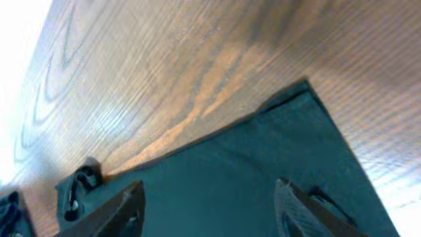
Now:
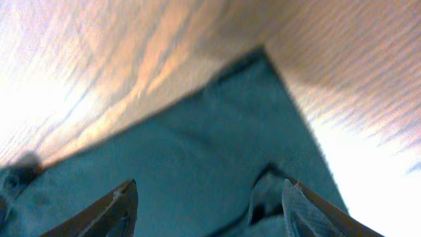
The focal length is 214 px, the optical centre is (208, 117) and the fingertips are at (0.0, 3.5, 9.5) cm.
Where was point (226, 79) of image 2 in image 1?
[273, 108]
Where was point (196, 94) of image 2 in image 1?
[245, 120]
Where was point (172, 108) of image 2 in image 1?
[223, 132]
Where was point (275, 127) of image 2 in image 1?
[319, 153]
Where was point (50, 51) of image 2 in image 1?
[123, 81]
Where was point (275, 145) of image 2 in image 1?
[320, 169]
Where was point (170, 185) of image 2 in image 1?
[219, 200]
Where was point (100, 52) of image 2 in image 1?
[163, 84]
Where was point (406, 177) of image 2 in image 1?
out of view
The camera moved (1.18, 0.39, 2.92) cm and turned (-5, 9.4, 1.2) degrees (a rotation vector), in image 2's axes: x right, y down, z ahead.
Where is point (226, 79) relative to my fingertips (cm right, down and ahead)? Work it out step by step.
Match in image 1: (273, 108)
Lens distortion: small
With the camera's turn undone = (273, 108) rotated by (5, -9.4, -1.2) degrees = (236, 89)
Parallax in x = 236 - 226 = 10 px
Pixels from centre = 236 - 208 = 28 px
Depth = (focal length * move right - pixels from centre * move ahead) / parallax = (214 * 1.18 - 28 * 2.92) / 10 = (252.52 - 81.76) / 10 = 170.76 / 10 = 17.1 cm
Right of the camera = (x - centre x) * depth / focal length = (226 - 208) * 17.1 / 214 = 1.4 cm
Down from the camera = (y - centre y) * depth / focal length = (79 - 117) * 17.1 / 214 = -3.0 cm
From the fingertips = (right, down, depth) - fingertips = (1.4, -3.0, 17.1) - (0.0, 3.5, 9.5) = (1.4, -6.5, 7.6) cm
If I closed now, would that point be between the fingertips? no
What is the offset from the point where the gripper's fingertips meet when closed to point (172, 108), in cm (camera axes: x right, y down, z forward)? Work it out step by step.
Match in image 1: (223, 132)
Lens distortion: small
With the camera's turn undone = (223, 132) rotated by (5, -9.4, -1.2) degrees = (188, 113)
Parallax in x = 188 - 172 = 16 px
Pixels from centre = 188 - 208 = -20 px
Depth = (focal length * move right - pixels from centre * move ahead) / parallax = (214 * 1.18 - (-20) * 2.92) / 16 = (252.52 - (-58.4)) / 16 = 310.92 / 16 = 19.4 cm
Right of the camera = (x - centre x) * depth / focal length = (172 - 208) * 19.4 / 214 = -3.3 cm
Down from the camera = (y - centre y) * depth / focal length = (108 - 117) * 19.4 / 214 = -0.8 cm
From the fingertips = (right, down, depth) - fingertips = (-3.3, -0.8, 19.4) - (0.0, 3.5, 9.5) = (-3.3, -4.3, 9.9) cm
If I closed now, would that point be between the fingertips? no
